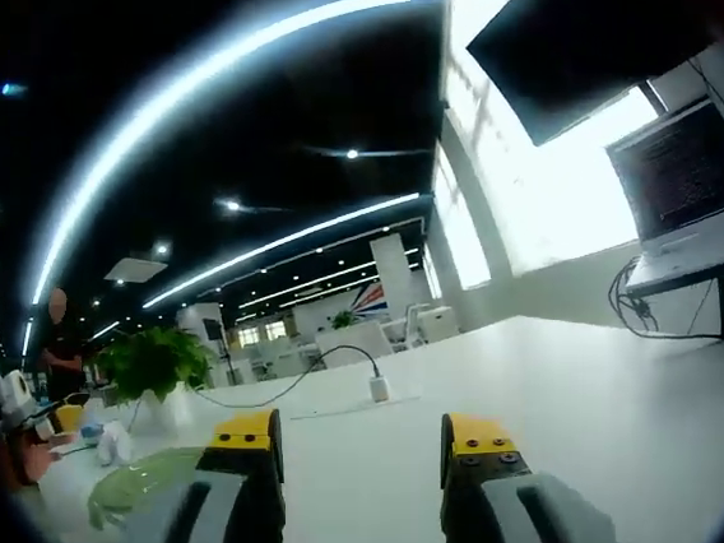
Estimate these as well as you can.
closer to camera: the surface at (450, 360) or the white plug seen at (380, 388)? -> The white plug seen at (380, 388)
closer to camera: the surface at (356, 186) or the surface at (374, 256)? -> The surface at (356, 186)
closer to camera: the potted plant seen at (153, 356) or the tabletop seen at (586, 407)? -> The tabletop
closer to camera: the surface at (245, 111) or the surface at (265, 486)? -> The surface at (265, 486)
